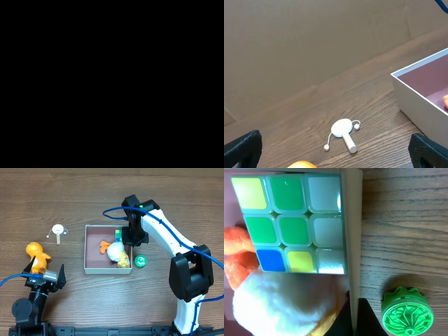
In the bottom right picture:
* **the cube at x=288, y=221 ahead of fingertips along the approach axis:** 0.9 centimetres
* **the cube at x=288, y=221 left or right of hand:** left
